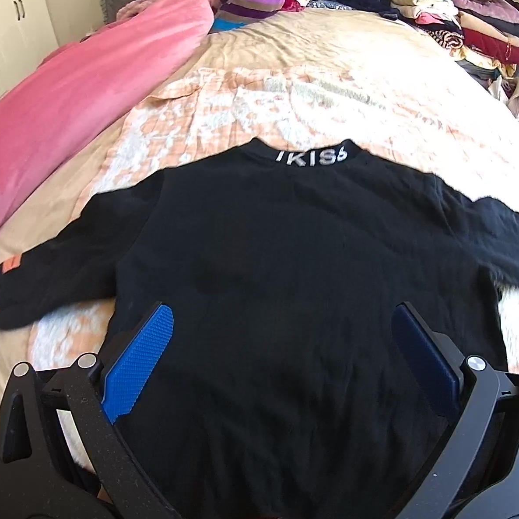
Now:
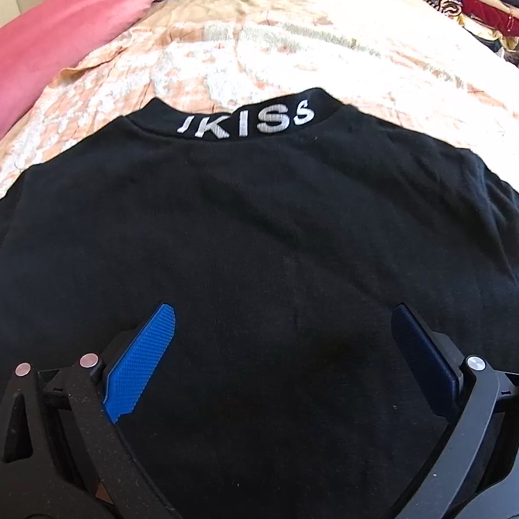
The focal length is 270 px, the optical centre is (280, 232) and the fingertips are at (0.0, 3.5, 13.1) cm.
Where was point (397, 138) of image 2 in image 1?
[391, 169]
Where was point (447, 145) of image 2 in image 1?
[418, 172]
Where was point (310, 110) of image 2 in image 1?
[345, 152]
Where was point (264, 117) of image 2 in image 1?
[323, 156]
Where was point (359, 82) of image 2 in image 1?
[371, 131]
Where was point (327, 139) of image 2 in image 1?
[354, 168]
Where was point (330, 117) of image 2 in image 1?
[355, 156]
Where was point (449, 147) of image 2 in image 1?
[419, 173]
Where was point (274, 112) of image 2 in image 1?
[328, 153]
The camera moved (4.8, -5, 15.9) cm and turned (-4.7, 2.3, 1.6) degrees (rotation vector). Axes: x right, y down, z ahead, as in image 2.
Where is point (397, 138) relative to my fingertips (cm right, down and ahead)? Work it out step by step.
In image 1: (391, 169)
Lens distortion: too large to triangulate
Depth ≈ 16.8 cm
Right of the camera ≈ 8.2 cm
Down from the camera ≈ -6.6 cm
From the fingertips = (right, down, depth) − fingertips = (8.2, -6.6, 16.8) − (0.0, 3.5, 13.1) = (8.2, -10.1, 3.7) cm
Between the fingers? no
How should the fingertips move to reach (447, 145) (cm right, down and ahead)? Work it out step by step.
In image 1: (418, 172)
Lens distortion: significant, but it mostly cancels in the depth
Corrected for the turn = (418, 172) rotated by (4.7, -2.3, -1.6) degrees = (405, 146)
Shift in x = 405 − 447 = -42 px
Pixels from centre = 405 − 280 = 125 px
Depth = (focal length × move right − pixels from centre × move ahead) ÷ shift = (270 × 4.8 − 125 × 15.9) ÷ (-42) = (1296 − 1987.5) ÷ (-42) = -691.5 ÷ (-42) = 16.5 cm
Right of the camera ≈ 12.5 cm
Down from the camera ≈ -6.4 cm
From the fingertips = (right, down, depth) − fingertips = (12.5, -6.4, 16.5) − (0.0, 3.5, 13.1) = (12.5, -9.9, 3.4) cm
Between the fingers? no
